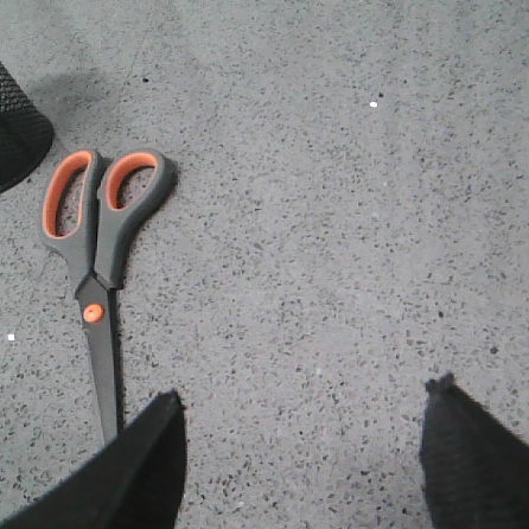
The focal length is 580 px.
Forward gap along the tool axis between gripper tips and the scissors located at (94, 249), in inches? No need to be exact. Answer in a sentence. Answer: Ignoring sideways offset, the scissors located at (94, 249) is ahead of the fingertips along the gripper's axis by 8 in.
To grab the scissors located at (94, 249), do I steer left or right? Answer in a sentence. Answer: Relative to my fingers, the scissors located at (94, 249) is on my left.
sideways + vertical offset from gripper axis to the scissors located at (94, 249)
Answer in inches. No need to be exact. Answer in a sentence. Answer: The sideways and vertical offset from the gripper's axis to the scissors located at (94, 249) is 4 in left and 1 in down.
